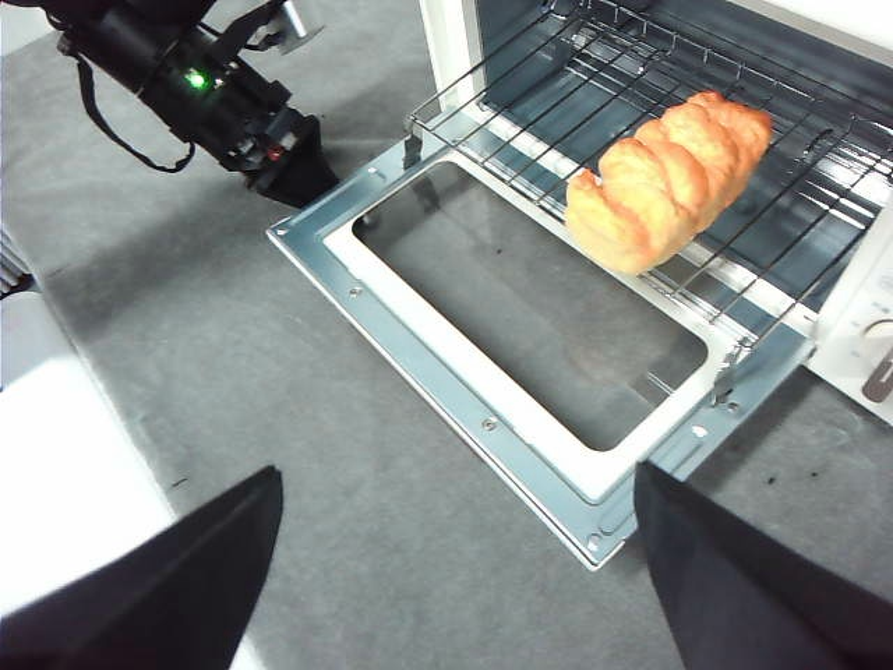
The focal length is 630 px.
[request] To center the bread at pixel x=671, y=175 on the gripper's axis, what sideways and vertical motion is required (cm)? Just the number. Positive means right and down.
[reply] 9.8, -3.5
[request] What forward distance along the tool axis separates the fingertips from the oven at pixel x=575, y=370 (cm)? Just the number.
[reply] 24.4
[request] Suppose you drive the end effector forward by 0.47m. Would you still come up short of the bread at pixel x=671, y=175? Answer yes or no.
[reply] no
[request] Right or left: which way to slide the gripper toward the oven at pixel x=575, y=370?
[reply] right
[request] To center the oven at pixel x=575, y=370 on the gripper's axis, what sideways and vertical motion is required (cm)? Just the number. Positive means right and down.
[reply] 7.2, 8.8
